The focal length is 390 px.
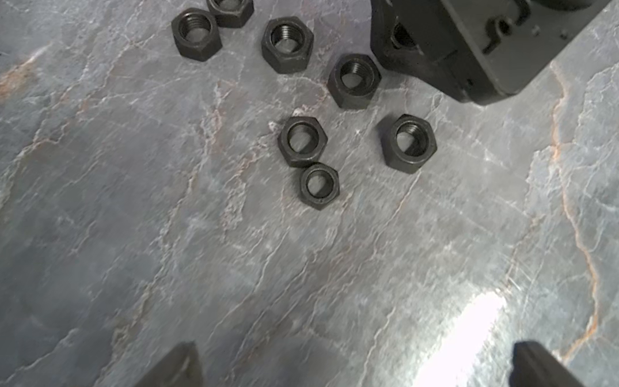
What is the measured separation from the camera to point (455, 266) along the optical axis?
18.3cm

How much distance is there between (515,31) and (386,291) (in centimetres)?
11.9

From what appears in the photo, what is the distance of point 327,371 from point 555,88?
185mm

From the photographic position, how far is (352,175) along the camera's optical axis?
0.619 ft

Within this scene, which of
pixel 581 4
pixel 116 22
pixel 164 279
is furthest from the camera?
pixel 116 22

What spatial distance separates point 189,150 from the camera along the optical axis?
18.7cm

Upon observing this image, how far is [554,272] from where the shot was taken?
0.607 ft

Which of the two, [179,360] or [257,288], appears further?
[257,288]

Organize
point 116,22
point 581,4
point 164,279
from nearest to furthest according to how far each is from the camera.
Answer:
point 581,4 → point 164,279 → point 116,22

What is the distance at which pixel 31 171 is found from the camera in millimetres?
182

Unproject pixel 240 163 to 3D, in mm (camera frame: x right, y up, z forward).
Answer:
(-31, 14, 187)

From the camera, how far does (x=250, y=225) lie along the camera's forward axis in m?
0.182

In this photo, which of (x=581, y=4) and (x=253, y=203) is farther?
(x=253, y=203)

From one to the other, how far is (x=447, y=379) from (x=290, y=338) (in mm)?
70

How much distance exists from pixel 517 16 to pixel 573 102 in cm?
14.1

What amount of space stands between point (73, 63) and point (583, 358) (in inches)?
10.74

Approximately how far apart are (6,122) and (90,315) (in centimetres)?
8.9

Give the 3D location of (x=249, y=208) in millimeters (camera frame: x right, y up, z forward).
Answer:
(-26, -5, 183)

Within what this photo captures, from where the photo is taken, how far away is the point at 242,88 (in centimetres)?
19.4

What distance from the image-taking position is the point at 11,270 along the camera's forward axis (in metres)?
0.174

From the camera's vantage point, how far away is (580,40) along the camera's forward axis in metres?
0.210

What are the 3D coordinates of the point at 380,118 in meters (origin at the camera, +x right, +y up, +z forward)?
(0.038, 0.037, 0.195)

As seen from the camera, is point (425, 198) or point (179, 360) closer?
point (179, 360)
